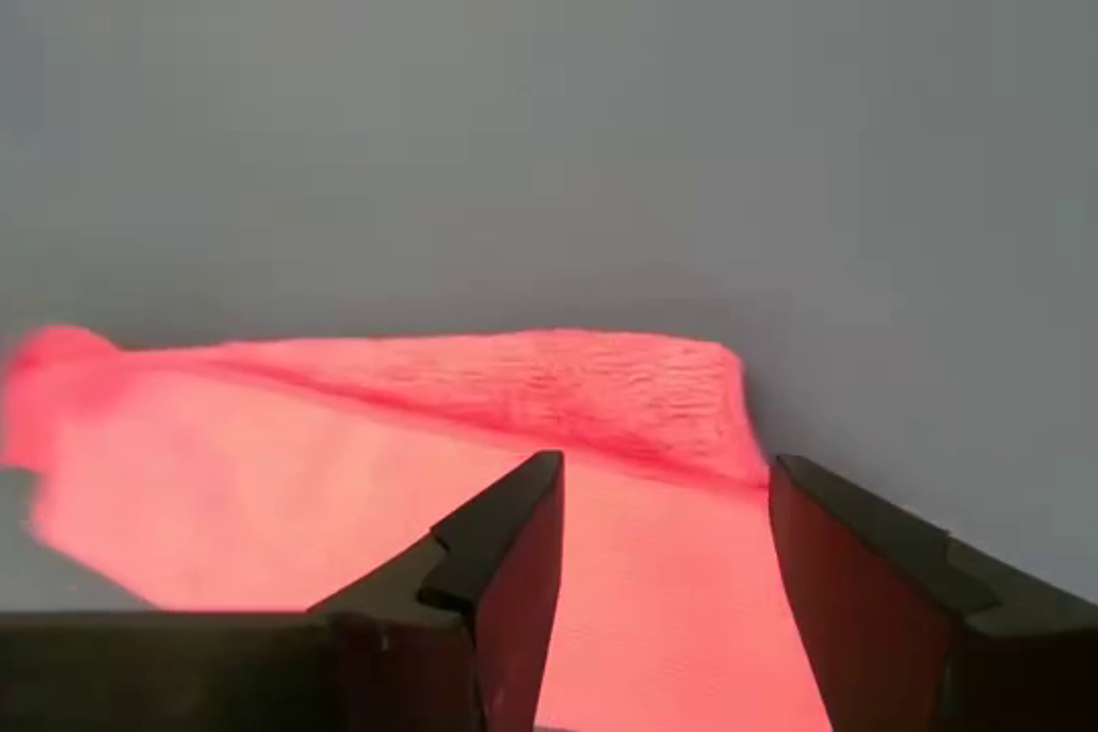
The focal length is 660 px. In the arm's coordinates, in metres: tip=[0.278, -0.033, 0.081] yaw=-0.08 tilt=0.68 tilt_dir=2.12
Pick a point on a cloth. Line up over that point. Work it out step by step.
Cloth: pixel (247, 464)
Going straight down, the gripper lands at: (765, 481)
Offset right in the picture ≈ -0.173 m
Offset up in the picture ≈ 0.006 m
Picture right, in the arm's axes = (cos(yaw), sin(yaw)) = (cos(-0.08), sin(-0.08)) = (0.997, -0.080)
Picture up, in the arm's axes = (-sin(yaw), cos(yaw)) = (0.080, 0.997)
Move = offset right × picture right + offset up × picture up = -0.173 × (0.997, -0.080) + 0.006 × (0.080, 0.997) = (-0.172, 0.020) m
Target = tip + move = (0.278, -0.033) + (-0.172, 0.020) = (0.106, -0.013) m
Distance to move = √((-0.172)² + 0.020²) = 0.173 m
Lined up already (within 0.02 m)? 0.173 ≥ 0.02, so no
